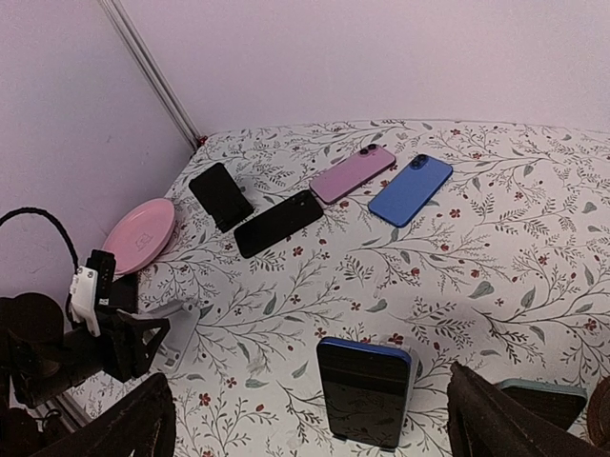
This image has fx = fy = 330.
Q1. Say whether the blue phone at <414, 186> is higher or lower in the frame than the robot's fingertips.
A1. higher

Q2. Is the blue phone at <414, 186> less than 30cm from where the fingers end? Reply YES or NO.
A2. NO

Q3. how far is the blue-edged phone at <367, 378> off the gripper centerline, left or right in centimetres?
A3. 4.4cm right

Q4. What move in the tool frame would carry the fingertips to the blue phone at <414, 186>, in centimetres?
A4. 16.5cm right, then 5.9cm down, then 39.4cm forward

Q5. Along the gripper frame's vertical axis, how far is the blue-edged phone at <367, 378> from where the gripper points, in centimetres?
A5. 10.9cm down

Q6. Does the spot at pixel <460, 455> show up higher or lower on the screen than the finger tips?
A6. lower

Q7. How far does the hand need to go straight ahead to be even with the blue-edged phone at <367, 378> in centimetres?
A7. 8.9cm

